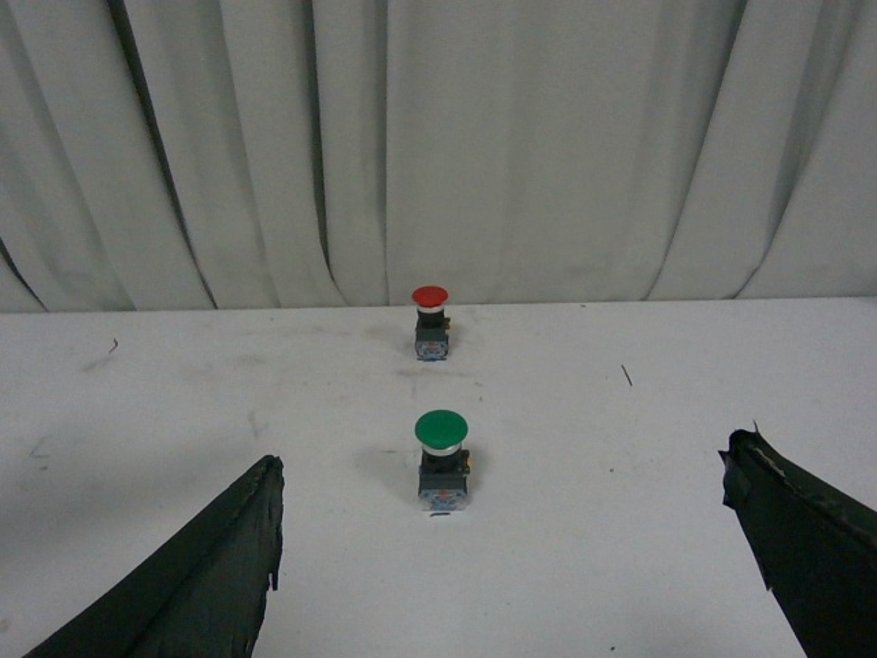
**Question:** Please estimate how far the green-capped button lies ahead of the gripper tips along its pointing axis. No need to be exact. Answer in a sentence.
**Answer:** Looking down the gripper's axis, the fingertips are behind the green-capped button by 0.23m.

